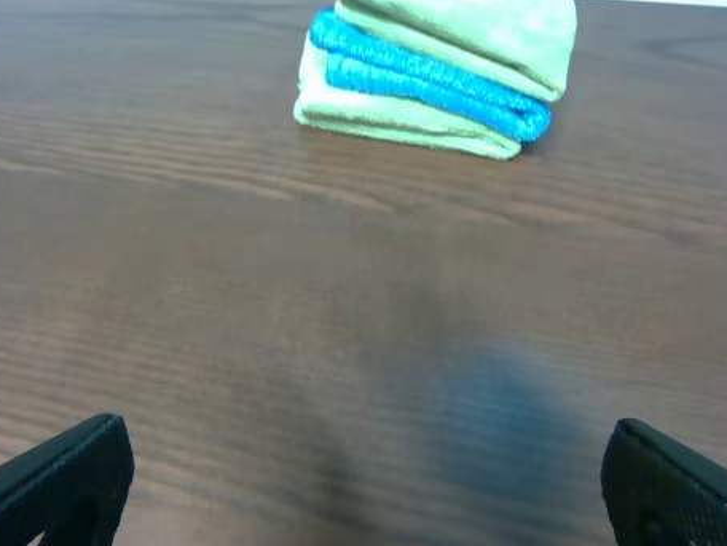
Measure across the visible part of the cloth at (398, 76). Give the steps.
Real size ≈ 15.7 cm
Edges: (309, 38), (537, 136)
Size in the image = √((537 − 309)² + (136 − 38)²) = 248 px
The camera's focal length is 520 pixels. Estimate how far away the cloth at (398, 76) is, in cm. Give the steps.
Distance = focal length × real size / size in the image = 520 × 15.7 / 248 = 32.9 cm
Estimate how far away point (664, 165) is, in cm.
34.6
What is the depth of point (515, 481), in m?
0.21
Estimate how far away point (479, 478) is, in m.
0.21
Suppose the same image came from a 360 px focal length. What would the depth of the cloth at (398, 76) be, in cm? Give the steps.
Distance = focal length × real size / size in the image = 360 × 15.7 / 248 = 22.8 cm
